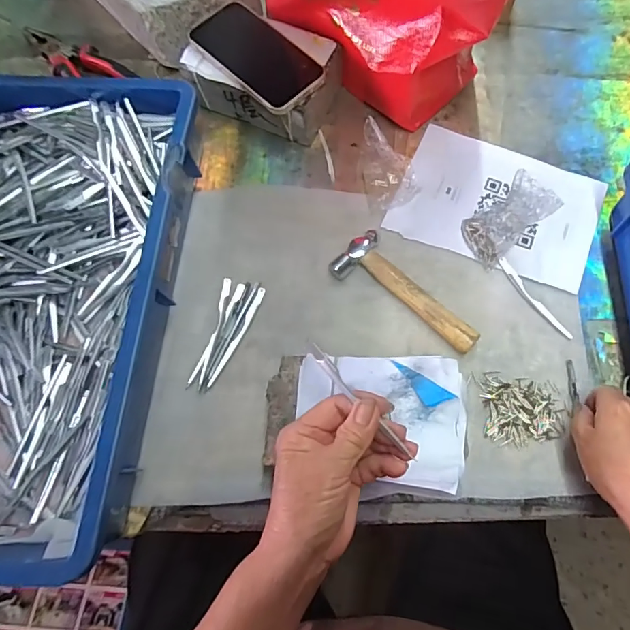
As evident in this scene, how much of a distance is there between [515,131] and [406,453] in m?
0.395

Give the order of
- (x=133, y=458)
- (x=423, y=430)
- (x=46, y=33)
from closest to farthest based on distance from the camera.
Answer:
(x=423, y=430) → (x=133, y=458) → (x=46, y=33)

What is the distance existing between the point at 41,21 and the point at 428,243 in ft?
1.797

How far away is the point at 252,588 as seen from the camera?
27.7cm

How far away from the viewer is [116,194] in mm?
448

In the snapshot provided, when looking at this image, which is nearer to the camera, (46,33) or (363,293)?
(363,293)

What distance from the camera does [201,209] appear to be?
1.615 ft

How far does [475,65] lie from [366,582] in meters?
0.813

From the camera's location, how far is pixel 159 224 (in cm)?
41.4

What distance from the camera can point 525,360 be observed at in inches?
16.15

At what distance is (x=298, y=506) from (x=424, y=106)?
41.6 cm

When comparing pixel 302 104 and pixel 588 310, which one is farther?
pixel 302 104

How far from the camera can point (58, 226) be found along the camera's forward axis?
0.465m

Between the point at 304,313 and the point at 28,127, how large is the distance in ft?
1.035

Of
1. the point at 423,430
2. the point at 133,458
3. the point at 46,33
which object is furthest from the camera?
the point at 46,33

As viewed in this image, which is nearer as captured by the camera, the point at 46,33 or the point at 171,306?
the point at 171,306

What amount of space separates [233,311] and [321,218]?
0.426 ft

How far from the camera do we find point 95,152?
0.453 metres

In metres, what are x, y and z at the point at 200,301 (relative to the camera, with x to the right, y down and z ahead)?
(-0.105, -0.015, 0.459)

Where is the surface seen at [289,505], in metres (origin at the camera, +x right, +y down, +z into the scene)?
(-0.012, 0.112, 0.285)

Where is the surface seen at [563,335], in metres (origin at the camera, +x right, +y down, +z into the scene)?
(0.241, 0.020, 0.409)

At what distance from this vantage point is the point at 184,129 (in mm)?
443

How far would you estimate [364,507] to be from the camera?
0.385 metres
